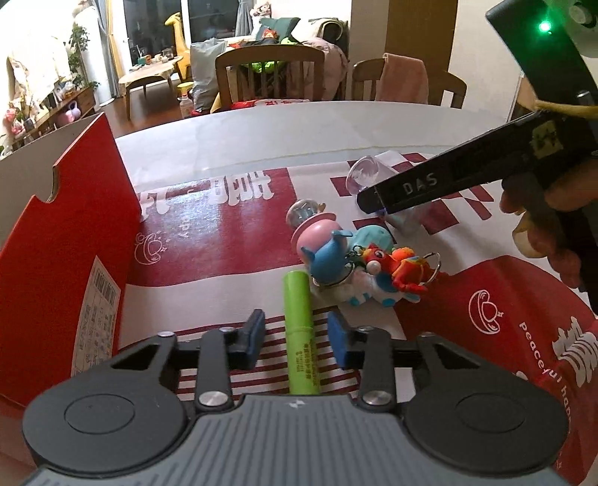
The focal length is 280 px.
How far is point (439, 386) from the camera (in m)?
0.057
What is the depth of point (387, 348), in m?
0.090
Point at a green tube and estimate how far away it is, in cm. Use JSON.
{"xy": [300, 337], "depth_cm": 15.0}
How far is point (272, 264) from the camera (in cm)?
20.2
